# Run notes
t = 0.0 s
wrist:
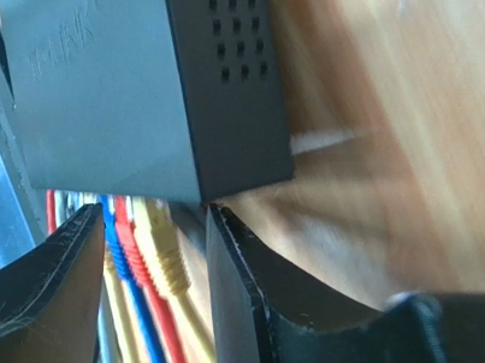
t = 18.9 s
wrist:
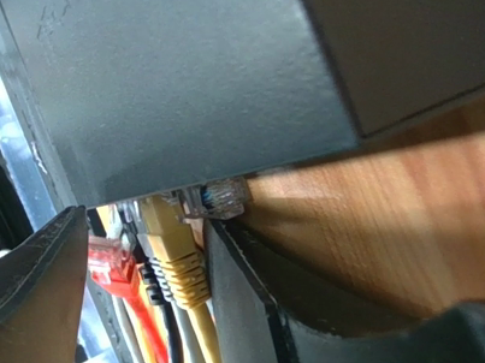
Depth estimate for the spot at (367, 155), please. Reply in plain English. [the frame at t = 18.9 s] Maybe 8.8 centimetres.
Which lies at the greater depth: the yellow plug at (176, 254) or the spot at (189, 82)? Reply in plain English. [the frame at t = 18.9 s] It's the yellow plug at (176, 254).
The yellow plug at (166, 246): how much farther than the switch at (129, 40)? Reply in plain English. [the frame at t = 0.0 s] Close to 4.3 centimetres.
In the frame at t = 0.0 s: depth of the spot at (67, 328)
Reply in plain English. It's roughly 8.8 centimetres from the lens.
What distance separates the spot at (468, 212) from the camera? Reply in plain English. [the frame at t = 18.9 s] Close to 7.6 centimetres.
